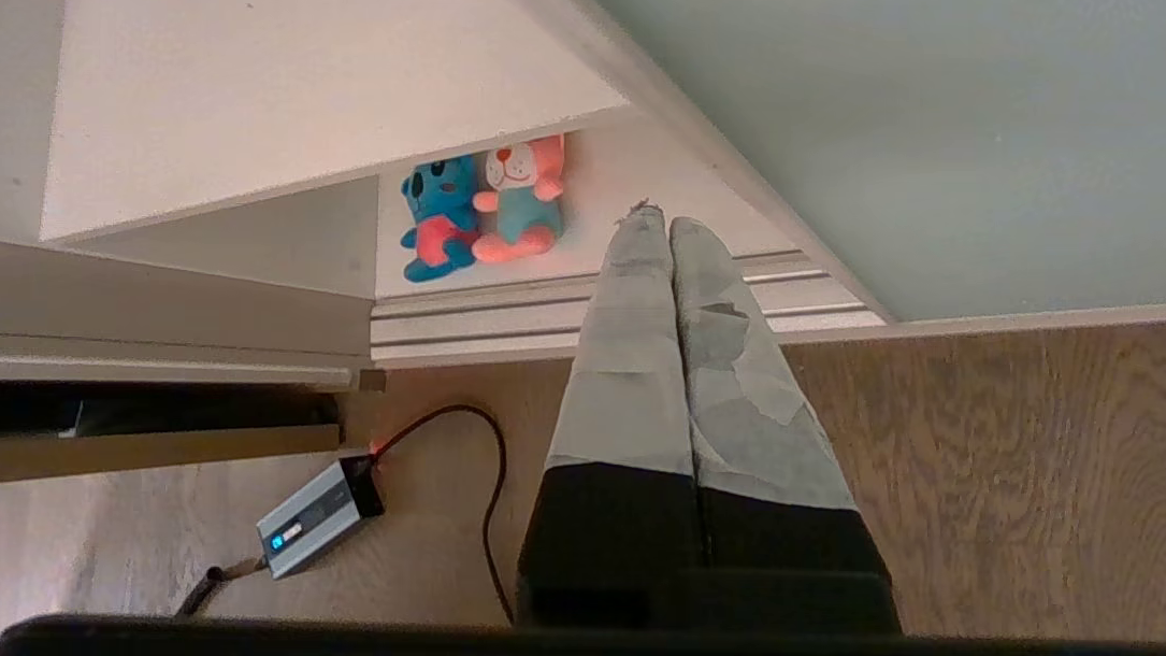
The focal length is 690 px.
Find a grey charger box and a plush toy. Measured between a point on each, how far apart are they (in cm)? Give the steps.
Grey charger box: at (336, 502), depth ≈ 110.9 cm
Plush toy: at (442, 182), depth ≈ 96.6 cm
Gap in the image plane ≈ 54.0 cm
Depth gap = 110.9 - 96.6 = 14.3 cm
Straight-line distance = √(gap in the image plane² + depth gap²) = √(54.0² + 14.3²) = 55.9 cm
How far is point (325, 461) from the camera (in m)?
1.200
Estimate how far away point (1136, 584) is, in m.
0.703
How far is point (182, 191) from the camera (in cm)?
58.3
